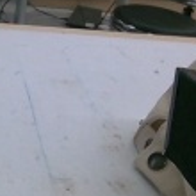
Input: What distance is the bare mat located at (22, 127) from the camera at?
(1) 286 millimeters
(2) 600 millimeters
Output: 1
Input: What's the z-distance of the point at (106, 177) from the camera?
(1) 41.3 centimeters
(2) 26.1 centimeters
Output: 2
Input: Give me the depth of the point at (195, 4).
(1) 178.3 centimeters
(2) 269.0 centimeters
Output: 1
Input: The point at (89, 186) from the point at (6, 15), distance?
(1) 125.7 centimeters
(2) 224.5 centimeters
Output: 2
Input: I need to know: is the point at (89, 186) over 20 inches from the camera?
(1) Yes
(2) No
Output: 2
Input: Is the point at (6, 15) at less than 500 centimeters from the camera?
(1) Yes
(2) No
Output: 1
